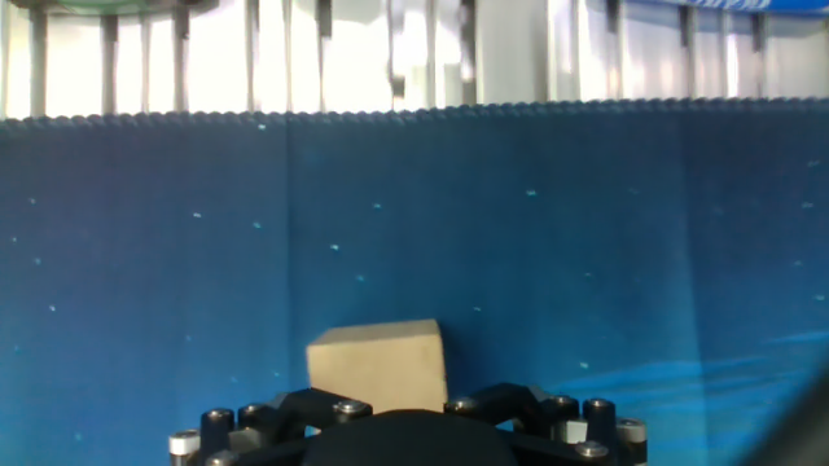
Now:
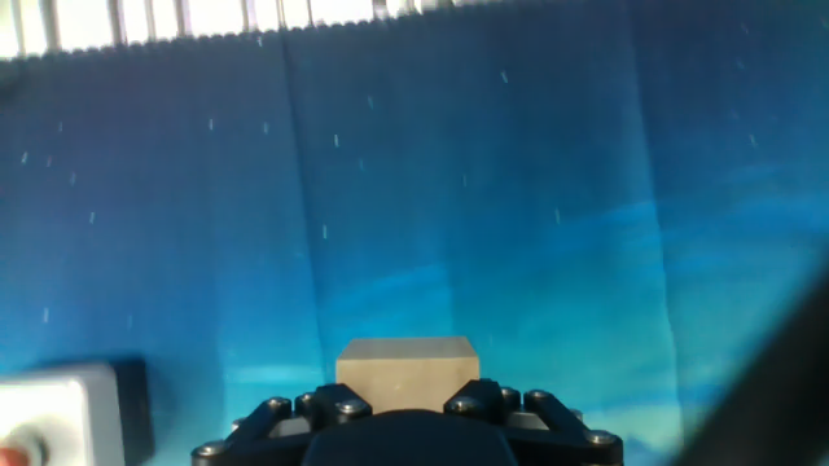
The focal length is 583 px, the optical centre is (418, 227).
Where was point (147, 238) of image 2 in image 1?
[110, 332]
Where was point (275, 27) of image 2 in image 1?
[281, 111]
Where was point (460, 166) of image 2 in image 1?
[471, 283]
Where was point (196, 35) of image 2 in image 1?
[192, 112]
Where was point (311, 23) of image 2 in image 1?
[321, 110]
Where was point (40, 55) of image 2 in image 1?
[21, 118]
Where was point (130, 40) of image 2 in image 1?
[119, 112]
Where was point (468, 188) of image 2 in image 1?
[478, 309]
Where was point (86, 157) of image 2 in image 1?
[56, 235]
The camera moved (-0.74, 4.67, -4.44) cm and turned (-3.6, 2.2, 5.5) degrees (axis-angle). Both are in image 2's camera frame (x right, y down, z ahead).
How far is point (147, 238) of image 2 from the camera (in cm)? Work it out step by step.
Same point in image 1: (110, 332)
Lens distortion: small
With the camera's turn undone = (110, 332) rotated by (3.6, -2.2, -5.5) degrees = (94, 327)
Disparity in y = 327 - 238 = 89 px
Pixels from centre = 327 - 227 = 100 px
Depth = (focal length × move down - pixels from centre × move ahead) / disparity = (583 × 4.67 - 100 × (-4.44)) / 89 = (2722.61 - (-444)) / 89 = 3166.61 / 89 = 35.6 cm
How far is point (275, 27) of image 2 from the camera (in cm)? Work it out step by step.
Same point in image 1: (281, 111)
Lens distortion: small
With the camera's turn undone = (281, 111) rotated by (3.6, -2.2, -5.5) degrees = (242, 86)
Disparity in y = 86 - 27 = 59 px
Pixels from centre = 86 - 227 = -141 px
Depth = (focal length × move down - pixels from centre × move ahead) / disparity = (583 × 4.67 - (-141) × (-4.44)) / 59 = (2722.61 - 626.04) / 59 = 2096.57 / 59 = 35.5 cm
